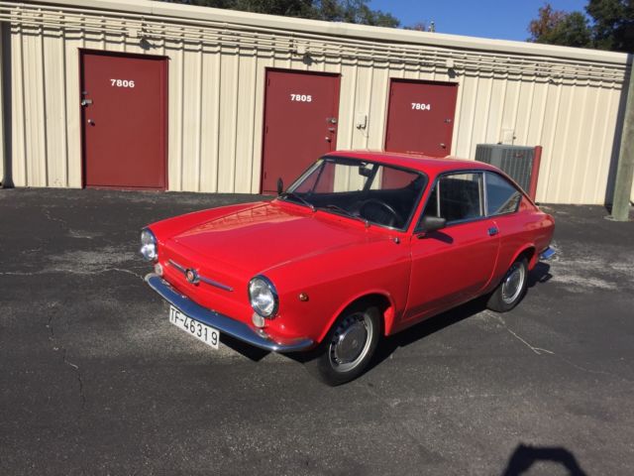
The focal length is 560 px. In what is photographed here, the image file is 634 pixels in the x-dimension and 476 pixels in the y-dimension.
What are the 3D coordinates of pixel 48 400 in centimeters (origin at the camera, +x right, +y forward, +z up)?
(-163, 340, -98)

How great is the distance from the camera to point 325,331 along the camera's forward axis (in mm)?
3443

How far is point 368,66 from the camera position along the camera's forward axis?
1114 cm

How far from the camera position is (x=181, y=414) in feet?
11.0

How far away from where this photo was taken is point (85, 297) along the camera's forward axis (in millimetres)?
5203

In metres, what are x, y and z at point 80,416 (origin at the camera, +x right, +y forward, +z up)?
(-1.37, 3.25, -1.04)

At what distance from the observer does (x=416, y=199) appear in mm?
4219

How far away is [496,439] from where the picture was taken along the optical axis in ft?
10.9

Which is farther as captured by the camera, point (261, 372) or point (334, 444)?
point (261, 372)

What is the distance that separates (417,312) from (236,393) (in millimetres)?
1467

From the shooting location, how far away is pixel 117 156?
10.5 metres

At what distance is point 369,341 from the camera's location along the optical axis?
3891 millimetres

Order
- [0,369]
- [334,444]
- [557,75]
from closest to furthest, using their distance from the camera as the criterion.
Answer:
[334,444]
[0,369]
[557,75]

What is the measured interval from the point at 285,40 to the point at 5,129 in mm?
5259

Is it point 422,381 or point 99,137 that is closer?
point 422,381

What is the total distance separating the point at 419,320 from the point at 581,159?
1019cm

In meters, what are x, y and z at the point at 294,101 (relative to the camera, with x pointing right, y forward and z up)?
(-0.44, 11.01, 2.68)

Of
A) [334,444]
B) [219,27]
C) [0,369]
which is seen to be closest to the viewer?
[334,444]

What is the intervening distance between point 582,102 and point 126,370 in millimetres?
11885

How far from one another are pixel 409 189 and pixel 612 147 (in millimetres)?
10597

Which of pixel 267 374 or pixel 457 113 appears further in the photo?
pixel 457 113

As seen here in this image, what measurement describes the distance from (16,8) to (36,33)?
0.46 metres

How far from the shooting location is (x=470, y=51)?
1159 centimetres
